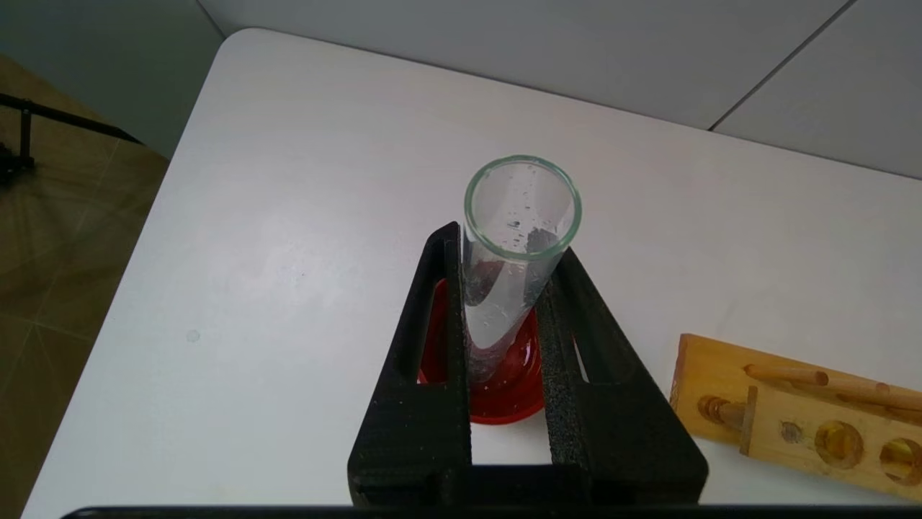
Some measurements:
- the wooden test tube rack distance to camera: 8.9 in
